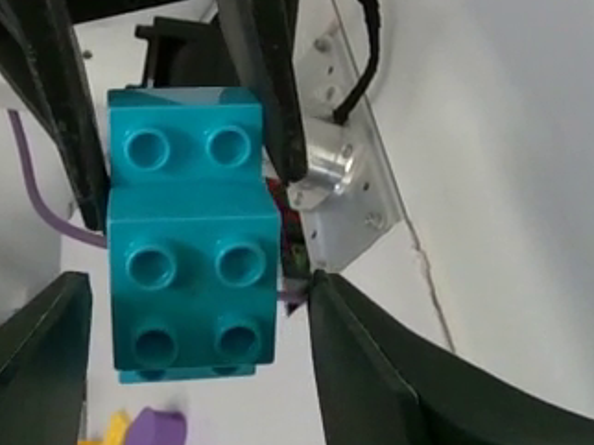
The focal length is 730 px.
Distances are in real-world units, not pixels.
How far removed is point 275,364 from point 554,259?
23.6 centimetres

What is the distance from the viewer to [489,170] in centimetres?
43.2

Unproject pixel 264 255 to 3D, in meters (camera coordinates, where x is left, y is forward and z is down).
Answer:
(0.006, 0.132, 0.006)

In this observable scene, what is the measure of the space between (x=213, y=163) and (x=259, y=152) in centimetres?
1.0

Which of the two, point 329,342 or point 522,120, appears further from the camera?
point 522,120

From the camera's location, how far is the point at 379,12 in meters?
0.52

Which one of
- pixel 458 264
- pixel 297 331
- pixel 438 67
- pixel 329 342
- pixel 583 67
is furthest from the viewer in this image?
pixel 297 331

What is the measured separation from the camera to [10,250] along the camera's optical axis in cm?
115.7

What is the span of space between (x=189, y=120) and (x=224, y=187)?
0.050 ft

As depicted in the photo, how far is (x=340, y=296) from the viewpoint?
0.13m

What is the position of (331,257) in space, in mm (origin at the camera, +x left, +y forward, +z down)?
(-22, 517, 24)

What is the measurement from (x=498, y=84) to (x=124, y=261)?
35.6 cm

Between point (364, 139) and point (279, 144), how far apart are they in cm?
38.0

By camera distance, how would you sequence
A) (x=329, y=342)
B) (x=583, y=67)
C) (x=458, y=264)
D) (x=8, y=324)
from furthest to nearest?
1. (x=458, y=264)
2. (x=583, y=67)
3. (x=329, y=342)
4. (x=8, y=324)

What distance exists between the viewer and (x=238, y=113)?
0.477 feet

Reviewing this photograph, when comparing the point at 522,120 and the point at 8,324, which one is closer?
the point at 8,324

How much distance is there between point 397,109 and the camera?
1.687ft

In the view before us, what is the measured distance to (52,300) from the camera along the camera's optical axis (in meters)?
0.12

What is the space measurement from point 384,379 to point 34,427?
0.05 meters

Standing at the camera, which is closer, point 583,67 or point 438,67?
point 583,67

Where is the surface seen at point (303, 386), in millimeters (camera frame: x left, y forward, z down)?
(-3, 516, 114)

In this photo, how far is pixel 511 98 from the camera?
0.43 metres

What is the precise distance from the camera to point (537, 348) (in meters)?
0.38
